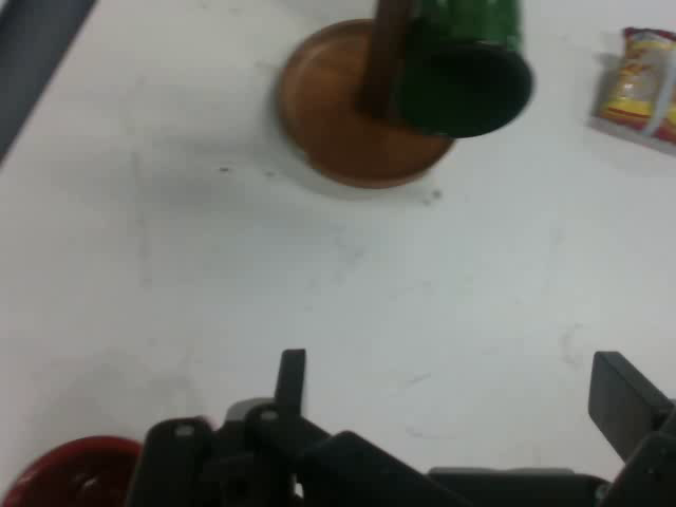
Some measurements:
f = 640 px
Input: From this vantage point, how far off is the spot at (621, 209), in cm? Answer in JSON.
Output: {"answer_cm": 51.0}
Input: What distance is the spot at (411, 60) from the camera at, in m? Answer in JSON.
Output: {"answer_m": 0.401}
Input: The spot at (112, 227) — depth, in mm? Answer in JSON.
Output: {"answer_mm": 474}
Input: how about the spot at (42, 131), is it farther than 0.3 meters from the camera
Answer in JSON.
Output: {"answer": true}
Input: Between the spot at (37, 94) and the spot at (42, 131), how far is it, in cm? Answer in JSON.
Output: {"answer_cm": 3.3}
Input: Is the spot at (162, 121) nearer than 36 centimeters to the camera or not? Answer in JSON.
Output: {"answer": false}
